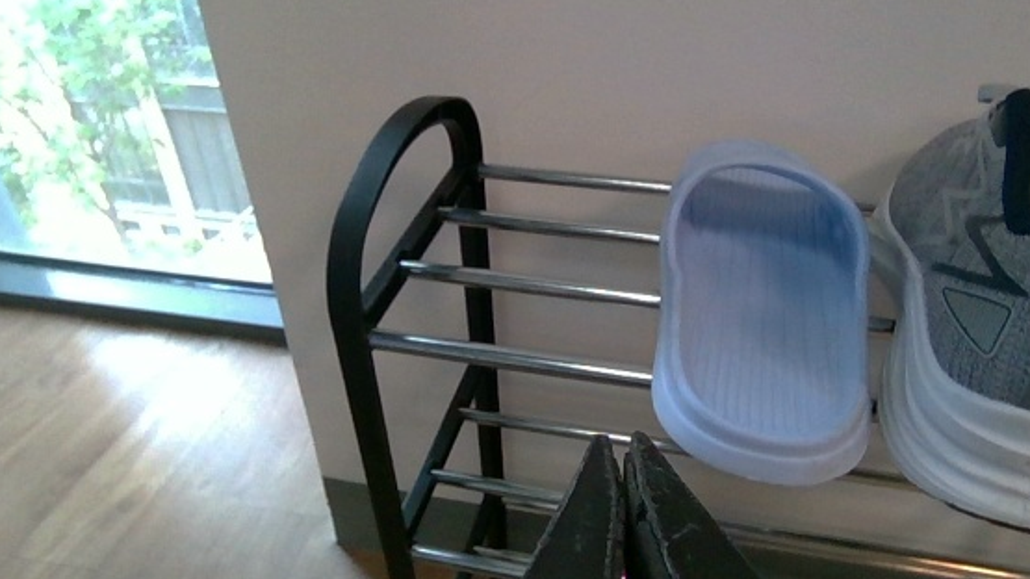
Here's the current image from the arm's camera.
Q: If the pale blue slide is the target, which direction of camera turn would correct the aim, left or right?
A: right
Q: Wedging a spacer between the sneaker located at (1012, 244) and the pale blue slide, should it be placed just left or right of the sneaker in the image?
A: left
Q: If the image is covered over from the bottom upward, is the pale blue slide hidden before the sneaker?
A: yes
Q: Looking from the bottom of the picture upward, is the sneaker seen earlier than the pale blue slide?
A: no
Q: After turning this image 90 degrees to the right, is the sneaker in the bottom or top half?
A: bottom
